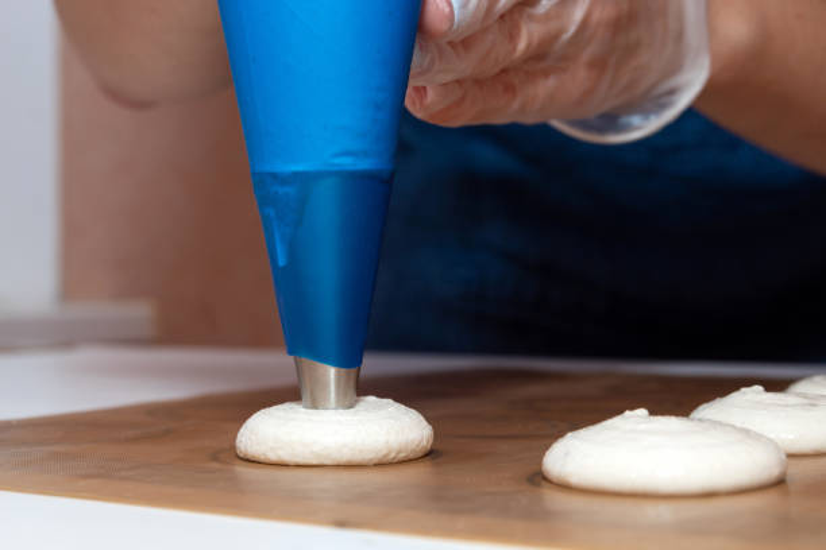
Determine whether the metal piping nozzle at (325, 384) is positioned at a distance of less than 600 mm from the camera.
yes

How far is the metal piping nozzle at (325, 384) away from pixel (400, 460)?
Best guess: 24 mm.

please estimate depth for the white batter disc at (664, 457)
Its depth is about 285 mm.

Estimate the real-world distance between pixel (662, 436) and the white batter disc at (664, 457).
~9 mm

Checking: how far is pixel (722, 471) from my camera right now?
Pixel (722, 471) sits about 284 mm away.

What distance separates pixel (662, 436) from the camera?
Roughly 293 mm from the viewpoint.

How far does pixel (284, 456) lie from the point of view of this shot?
Its depth is about 323 mm.

